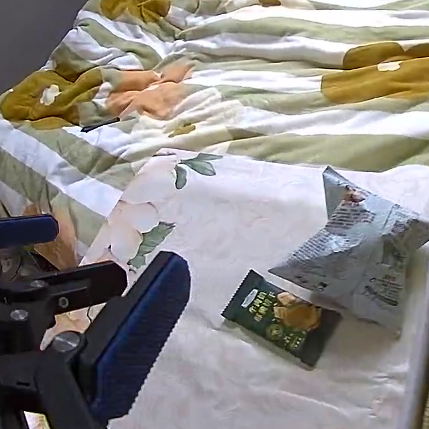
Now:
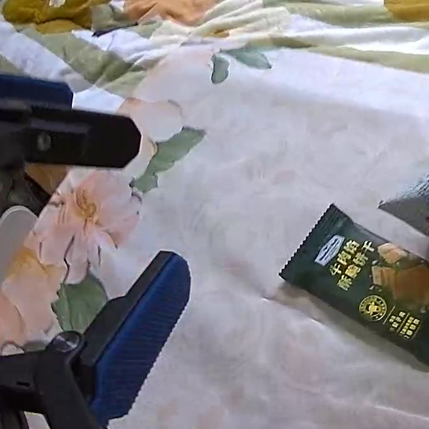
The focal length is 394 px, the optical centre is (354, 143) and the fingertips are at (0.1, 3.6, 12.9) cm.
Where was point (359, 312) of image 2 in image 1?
[267, 335]
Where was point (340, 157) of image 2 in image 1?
[258, 237]
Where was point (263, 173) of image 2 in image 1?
[210, 252]
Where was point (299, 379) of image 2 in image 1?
[234, 376]
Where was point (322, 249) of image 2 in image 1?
[245, 298]
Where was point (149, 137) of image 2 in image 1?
[136, 231]
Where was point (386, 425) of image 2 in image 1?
[287, 404]
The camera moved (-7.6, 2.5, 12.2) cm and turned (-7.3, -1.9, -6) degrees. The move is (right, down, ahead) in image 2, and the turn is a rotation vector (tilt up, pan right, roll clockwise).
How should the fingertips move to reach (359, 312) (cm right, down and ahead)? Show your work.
Match in image 1: (267, 335)
Lens distortion: too large to triangulate
Depth ≈ 18.3 cm
Right of the camera ≈ 0.3 cm
Down from the camera ≈ 8.4 cm
Offset = (right, down, depth) - fingertips = (0.3, 8.4, 18.3) - (0.1, 3.6, 12.9) = (0.2, 4.8, 5.4) cm
Between the fingers? no
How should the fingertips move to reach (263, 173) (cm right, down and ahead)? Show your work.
Match in image 1: (210, 252)
Lens distortion: too large to triangulate
Depth ≈ 23.5 cm
Right of the camera = (x - centre x) * depth / focal length = (263 - 354) * 23.5 / 394 = -5.4 cm
Down from the camera = (y - centre y) * depth / focal length = (173 - 143) * 23.5 / 394 = 1.8 cm
Offset = (right, down, depth) - fingertips = (-5.4, 1.8, 23.5) - (0.1, 3.6, 12.9) = (-5.5, -1.8, 10.6) cm
Between the fingers? no
